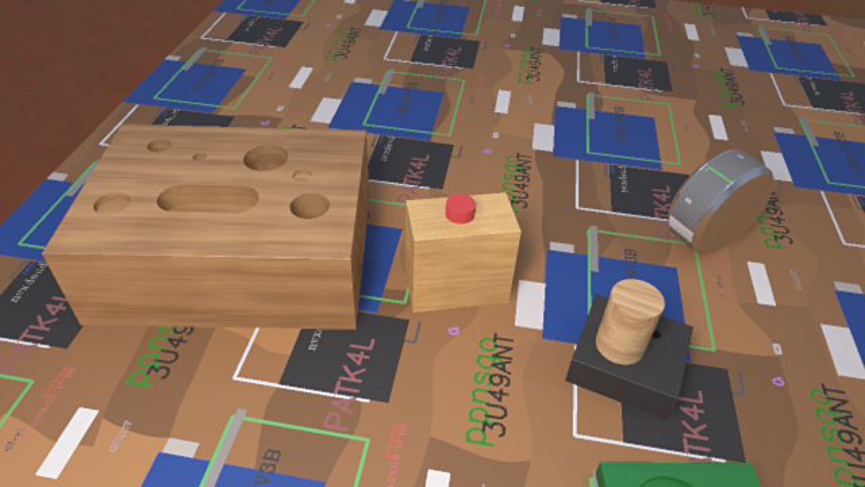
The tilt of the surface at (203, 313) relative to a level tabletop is 90 degrees.
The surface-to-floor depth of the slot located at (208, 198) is 1.8 cm.
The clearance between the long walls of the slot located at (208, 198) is 3.1 cm.
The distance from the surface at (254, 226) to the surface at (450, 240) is 13.5 cm.
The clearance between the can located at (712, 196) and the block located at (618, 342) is 8.6 cm.
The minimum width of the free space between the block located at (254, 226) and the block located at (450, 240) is 3.5 cm.
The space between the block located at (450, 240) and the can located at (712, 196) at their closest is 14.2 cm.
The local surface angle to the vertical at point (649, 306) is 90 degrees.
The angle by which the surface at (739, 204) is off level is 90 degrees.
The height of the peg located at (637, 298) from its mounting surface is 4.8 cm.
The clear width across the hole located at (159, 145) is 1.8 cm.
